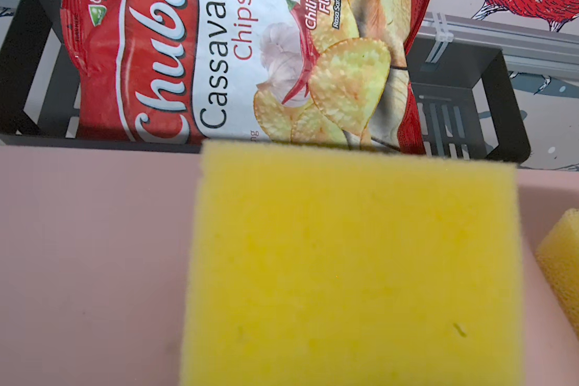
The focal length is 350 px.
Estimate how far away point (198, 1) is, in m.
0.242
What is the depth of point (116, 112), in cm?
25.0
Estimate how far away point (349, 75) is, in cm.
27.7
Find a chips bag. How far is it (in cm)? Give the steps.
Pixel: (222, 39)
Edge pixels: (61, 16), (414, 37)
Size in the image = √((414 − 61)² + (37 − 16)²) = 354 px
Actual size ≈ 25.4 cm
Depth = focal length × actual size / size in the image = 350 × 25.4 / 354 = 25.1 cm
